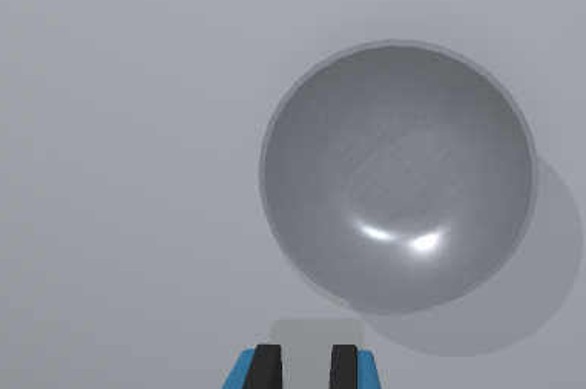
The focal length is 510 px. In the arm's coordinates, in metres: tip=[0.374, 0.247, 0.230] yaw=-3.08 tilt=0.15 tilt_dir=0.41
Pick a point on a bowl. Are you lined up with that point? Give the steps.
Bowl: pixel (398, 175)
Spot straight below the gripper: (384, 165)
Gap right in the image ≈ 0.008 m
Gap up in the image ≈ -0.005 m
Image right, in the arm's axes = (cos(yaw), sin(yaw)) = (cos(-3.08), sin(-3.08)) = (-0.998, -0.062)
Image up, in the arm's axes = (-sin(yaw), cos(yaw)) = (0.062, -0.998)
Move = gap right · image right + gap up · image up = 0.008 · (-0.998, -0.062) + (-0.005) · (0.062, -0.998) = (-0.008, 0.004) m
Target = tip + move = (0.374, 0.247) + (-0.008, 0.004) = (0.366, 0.251) m
Distance to move = √((-0.008)² + 0.004²) = 0.009 m
Lined up (within 0.02 m)? 0.009 < 0.02, so yes
